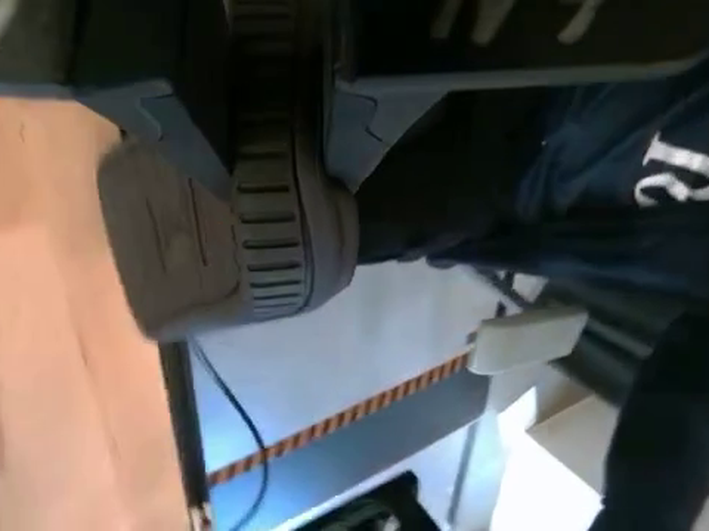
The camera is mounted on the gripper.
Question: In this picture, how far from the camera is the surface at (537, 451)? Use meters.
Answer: 2.328 m

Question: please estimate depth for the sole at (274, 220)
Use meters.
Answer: 0.090 m

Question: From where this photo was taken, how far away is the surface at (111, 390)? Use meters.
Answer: 0.347 m

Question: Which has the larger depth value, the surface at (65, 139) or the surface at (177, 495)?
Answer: the surface at (177, 495)

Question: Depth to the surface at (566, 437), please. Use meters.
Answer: 2.323 m

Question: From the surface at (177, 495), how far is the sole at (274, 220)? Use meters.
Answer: 0.435 m

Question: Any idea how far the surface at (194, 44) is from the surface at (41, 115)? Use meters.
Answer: 0.234 m

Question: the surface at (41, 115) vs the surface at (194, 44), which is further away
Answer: the surface at (41, 115)

